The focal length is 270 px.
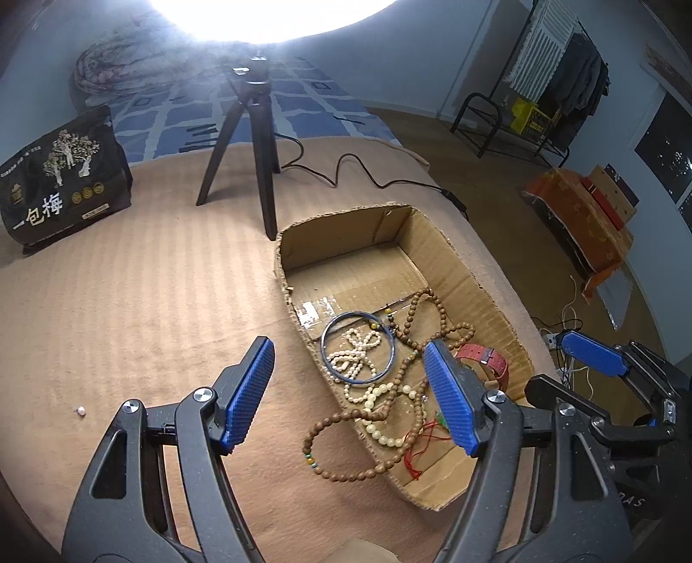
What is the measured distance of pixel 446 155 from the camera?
1.338 m

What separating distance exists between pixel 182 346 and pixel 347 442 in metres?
0.171

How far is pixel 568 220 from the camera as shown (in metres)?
1.076

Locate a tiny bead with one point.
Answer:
[81,411]

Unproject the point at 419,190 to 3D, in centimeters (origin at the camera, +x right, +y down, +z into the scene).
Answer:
(12.6, -14.4, 43.5)

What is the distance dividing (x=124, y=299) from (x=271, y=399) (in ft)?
0.619

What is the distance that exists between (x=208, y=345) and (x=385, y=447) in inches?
7.11

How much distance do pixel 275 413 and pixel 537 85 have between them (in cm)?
221.4

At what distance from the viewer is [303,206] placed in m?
0.342

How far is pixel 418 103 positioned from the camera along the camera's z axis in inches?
62.72

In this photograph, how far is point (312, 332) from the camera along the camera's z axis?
238 millimetres

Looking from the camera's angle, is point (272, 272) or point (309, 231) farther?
point (272, 272)

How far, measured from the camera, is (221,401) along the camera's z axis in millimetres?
70

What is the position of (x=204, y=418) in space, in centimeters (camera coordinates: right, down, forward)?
(-4.3, 4.3, 6.3)

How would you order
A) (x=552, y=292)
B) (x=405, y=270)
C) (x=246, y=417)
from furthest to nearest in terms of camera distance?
(x=552, y=292), (x=405, y=270), (x=246, y=417)

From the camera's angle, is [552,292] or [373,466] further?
[552,292]

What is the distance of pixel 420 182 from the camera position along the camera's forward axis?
45.4 cm

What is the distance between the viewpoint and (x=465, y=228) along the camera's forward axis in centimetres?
41.3
